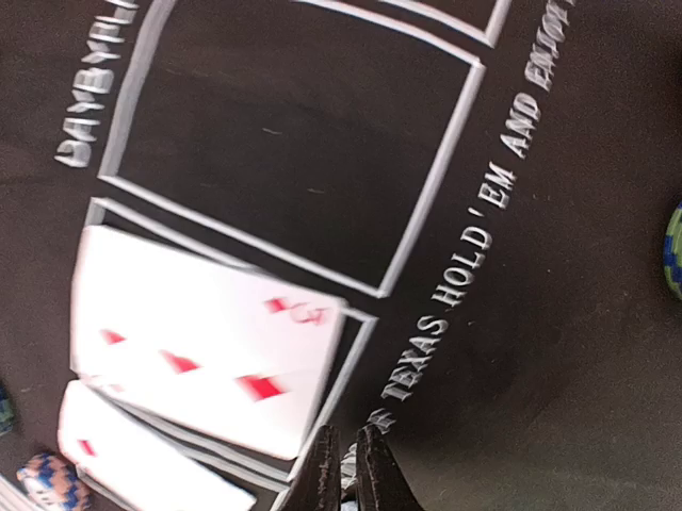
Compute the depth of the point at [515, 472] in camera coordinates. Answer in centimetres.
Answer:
10.5cm
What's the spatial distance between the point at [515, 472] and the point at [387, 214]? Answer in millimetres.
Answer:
104mm
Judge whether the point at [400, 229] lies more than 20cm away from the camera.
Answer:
no
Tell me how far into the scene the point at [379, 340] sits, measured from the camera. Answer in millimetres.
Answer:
100mm
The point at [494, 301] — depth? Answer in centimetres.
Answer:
9.5cm
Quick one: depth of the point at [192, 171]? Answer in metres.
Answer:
0.096m
